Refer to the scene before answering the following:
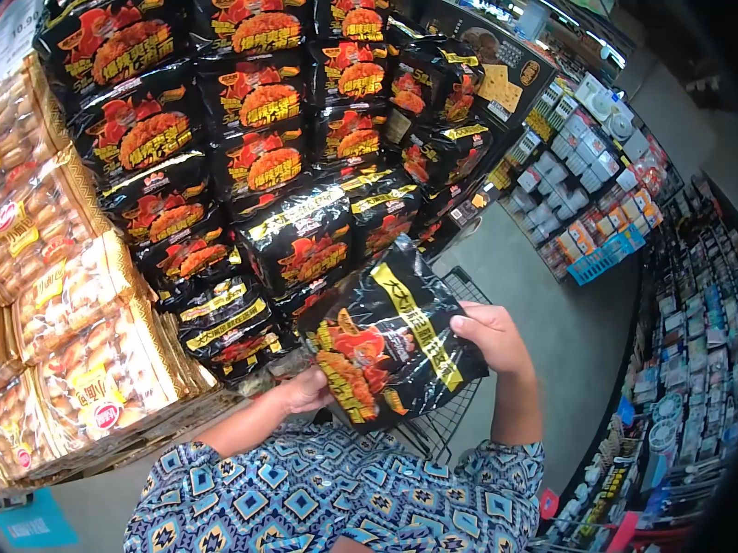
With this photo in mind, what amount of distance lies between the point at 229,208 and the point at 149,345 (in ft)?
0.972

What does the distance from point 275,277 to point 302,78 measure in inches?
15.21

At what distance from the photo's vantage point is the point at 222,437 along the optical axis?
1.229 feet

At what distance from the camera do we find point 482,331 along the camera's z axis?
31.8 cm

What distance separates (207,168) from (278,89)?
0.185 meters

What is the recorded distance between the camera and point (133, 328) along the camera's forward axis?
1.119 feet

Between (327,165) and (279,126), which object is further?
(327,165)

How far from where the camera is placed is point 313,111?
0.476m

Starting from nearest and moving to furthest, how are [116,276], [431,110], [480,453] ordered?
1. [116,276]
2. [480,453]
3. [431,110]

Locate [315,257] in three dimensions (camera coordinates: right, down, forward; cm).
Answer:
(-10.2, -3.7, 54.0)

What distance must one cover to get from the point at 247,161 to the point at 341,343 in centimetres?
35.7

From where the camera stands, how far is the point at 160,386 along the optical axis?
32.8cm

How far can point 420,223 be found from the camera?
0.716m

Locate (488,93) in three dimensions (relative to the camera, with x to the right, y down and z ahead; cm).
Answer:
(30.6, -44.2, 54.4)

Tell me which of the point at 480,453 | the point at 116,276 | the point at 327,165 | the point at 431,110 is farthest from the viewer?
the point at 327,165

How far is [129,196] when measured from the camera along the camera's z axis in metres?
0.305

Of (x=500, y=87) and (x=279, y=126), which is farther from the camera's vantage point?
(x=500, y=87)

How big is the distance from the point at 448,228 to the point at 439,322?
594 millimetres

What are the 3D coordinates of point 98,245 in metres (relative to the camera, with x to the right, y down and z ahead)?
(-0.472, -0.056, 0.327)

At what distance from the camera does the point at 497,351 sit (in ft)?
1.013

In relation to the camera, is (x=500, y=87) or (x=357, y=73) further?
(x=500, y=87)

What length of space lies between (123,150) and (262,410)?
0.457m

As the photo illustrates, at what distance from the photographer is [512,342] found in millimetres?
310
